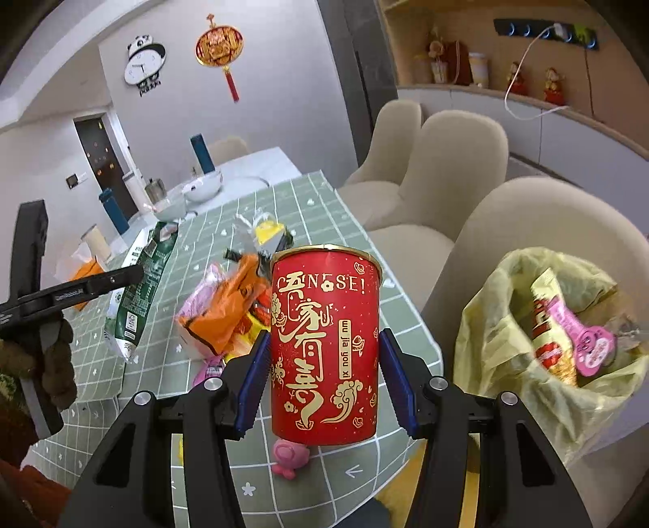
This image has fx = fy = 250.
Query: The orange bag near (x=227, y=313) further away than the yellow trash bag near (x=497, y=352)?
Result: Yes.
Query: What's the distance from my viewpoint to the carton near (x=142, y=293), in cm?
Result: About 21.0cm.
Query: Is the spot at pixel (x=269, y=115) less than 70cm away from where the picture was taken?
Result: No.
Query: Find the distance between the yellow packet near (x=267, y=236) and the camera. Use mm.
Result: Estimated at 397mm.
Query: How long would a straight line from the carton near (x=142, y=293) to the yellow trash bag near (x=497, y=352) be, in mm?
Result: roughly 330mm
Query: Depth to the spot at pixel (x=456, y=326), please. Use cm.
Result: About 35.4cm.
